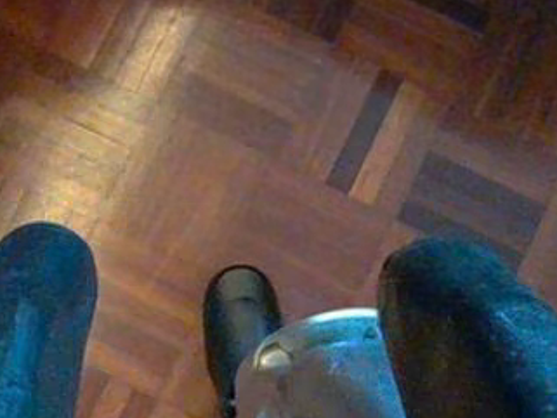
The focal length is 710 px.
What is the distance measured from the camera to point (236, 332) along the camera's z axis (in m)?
0.599

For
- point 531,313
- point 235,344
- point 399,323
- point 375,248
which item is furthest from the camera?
point 375,248

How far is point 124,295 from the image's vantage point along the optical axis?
0.642 meters

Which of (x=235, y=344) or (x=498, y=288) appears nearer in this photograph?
(x=498, y=288)

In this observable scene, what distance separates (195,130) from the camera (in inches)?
26.11

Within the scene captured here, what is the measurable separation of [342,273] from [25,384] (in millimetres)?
615

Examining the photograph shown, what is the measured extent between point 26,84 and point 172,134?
0.486 ft

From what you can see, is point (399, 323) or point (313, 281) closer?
point (399, 323)

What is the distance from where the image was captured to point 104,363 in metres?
0.634

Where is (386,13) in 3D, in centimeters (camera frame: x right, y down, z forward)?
(10.1, -18.9, 69.7)

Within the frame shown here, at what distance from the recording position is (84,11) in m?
0.659

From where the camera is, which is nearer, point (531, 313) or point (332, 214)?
point (531, 313)

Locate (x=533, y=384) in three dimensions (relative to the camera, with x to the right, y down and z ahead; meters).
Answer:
(0.024, 0.017, 0.069)

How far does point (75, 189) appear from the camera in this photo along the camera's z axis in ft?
2.109

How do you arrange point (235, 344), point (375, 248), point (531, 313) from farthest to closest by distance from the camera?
point (375, 248) > point (235, 344) > point (531, 313)

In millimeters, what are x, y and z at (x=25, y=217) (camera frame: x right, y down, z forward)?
(-239, 8, 633)

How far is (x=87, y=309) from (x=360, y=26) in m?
0.638

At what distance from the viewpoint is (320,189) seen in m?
0.674

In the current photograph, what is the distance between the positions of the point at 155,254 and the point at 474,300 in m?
0.584

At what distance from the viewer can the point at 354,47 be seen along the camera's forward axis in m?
0.690

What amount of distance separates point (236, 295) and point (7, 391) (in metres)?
0.570

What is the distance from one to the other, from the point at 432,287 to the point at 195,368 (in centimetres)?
58.1

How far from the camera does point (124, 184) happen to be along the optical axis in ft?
2.132
